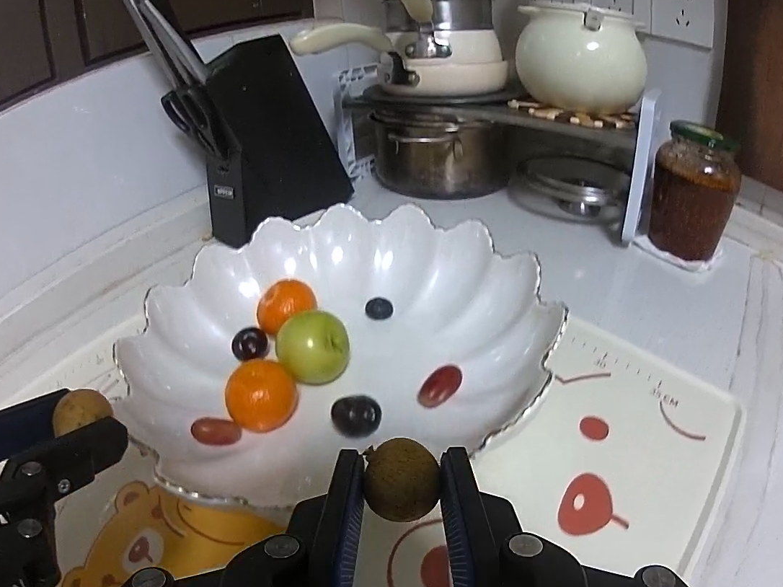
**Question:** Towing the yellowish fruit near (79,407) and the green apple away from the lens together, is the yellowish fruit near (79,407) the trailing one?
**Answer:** Yes

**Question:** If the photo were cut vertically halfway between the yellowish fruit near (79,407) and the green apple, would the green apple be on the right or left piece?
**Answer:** Right

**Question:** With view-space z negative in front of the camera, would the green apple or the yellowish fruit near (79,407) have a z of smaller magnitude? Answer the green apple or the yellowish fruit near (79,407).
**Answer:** The yellowish fruit

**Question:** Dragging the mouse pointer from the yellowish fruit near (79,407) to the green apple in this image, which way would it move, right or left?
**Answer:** Right

